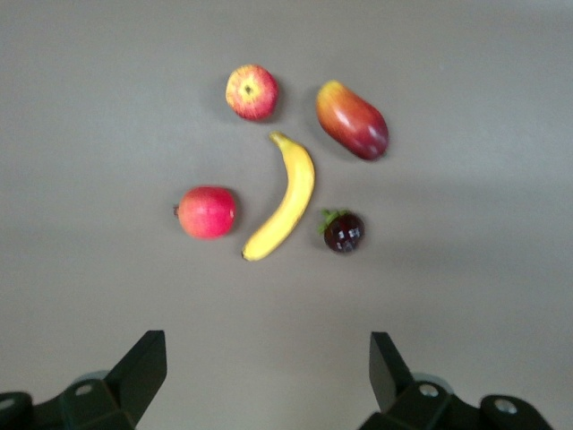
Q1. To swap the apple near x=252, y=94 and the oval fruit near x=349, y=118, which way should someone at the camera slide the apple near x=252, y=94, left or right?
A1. right

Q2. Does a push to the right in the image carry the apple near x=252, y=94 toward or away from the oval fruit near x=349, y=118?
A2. toward

